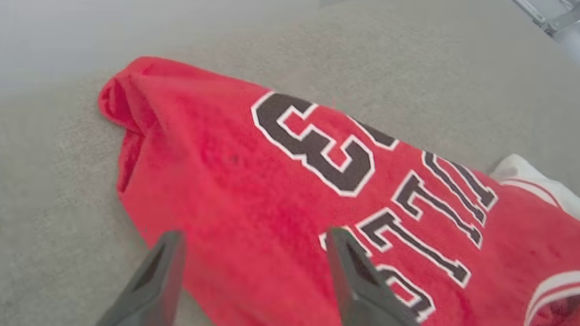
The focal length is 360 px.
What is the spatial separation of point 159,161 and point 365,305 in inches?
6.71

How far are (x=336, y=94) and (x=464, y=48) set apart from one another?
0.236 metres

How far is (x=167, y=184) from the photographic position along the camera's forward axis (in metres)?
0.204

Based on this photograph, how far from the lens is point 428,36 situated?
0.477 meters

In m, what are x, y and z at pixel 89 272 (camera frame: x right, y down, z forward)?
(-0.117, 0.064, 0.193)

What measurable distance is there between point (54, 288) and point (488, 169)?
0.369m

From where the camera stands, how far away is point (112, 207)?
0.729 ft

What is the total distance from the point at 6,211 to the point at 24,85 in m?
0.277

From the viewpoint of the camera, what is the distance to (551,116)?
455 mm

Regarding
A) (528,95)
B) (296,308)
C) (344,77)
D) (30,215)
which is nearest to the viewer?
(296,308)

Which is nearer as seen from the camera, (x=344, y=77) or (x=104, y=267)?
(x=104, y=267)

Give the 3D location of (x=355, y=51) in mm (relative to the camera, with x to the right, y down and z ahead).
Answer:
(71, -121, 412)

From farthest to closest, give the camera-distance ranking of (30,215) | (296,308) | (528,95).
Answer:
(528,95) > (30,215) > (296,308)

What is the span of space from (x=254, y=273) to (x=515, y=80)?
456 mm

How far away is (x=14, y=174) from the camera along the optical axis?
220mm

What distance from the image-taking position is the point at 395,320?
0.072 metres

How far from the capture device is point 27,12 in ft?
1.170

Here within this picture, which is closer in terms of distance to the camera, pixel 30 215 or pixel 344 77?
pixel 30 215

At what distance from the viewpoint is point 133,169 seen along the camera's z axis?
0.782 ft

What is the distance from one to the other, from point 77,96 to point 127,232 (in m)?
0.135

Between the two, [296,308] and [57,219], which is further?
[57,219]

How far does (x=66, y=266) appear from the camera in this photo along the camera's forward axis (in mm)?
191

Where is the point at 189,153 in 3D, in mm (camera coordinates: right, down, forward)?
(-57, -5, 202)
